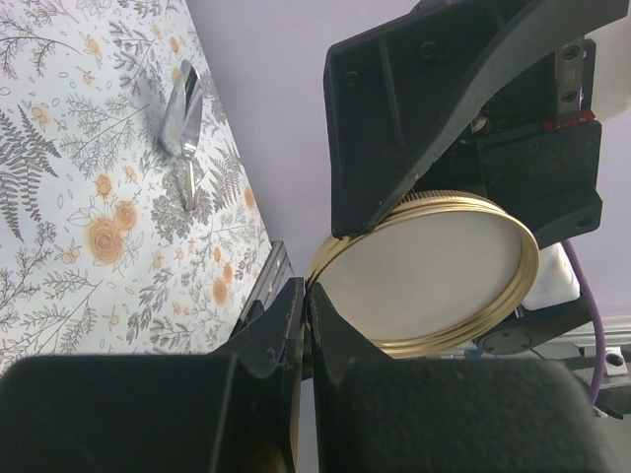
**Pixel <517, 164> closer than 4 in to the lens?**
no

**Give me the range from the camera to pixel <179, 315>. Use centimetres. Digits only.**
47.0

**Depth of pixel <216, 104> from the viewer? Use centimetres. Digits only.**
64.2

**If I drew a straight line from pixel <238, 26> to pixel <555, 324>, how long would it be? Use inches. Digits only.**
24.3

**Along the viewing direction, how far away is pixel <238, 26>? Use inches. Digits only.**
24.6

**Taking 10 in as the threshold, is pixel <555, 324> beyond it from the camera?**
yes

